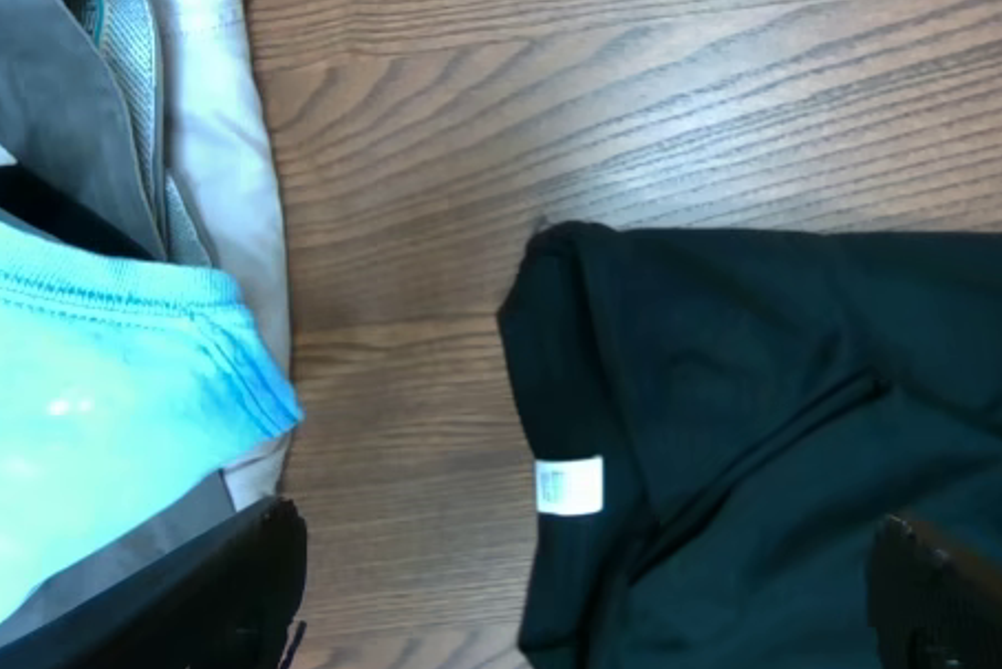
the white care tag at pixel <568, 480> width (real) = 31mm
